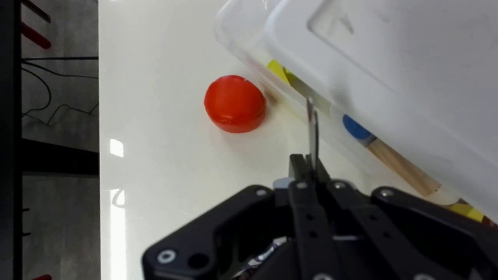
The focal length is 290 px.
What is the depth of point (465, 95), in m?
0.16
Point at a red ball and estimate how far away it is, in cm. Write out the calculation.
Position in the image: (234, 102)
Edge pixels: (212, 82), (257, 127)
Span in pixels = √((257 − 212)² + (127 − 82)²) = 64 px
Physical span ≈ 6.1 cm
Depth = focal length × physical span ÷ span in pixels = 290 × 6.1 ÷ 64 = 27.6 cm
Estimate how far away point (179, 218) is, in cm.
28.8
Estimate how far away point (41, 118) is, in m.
1.25
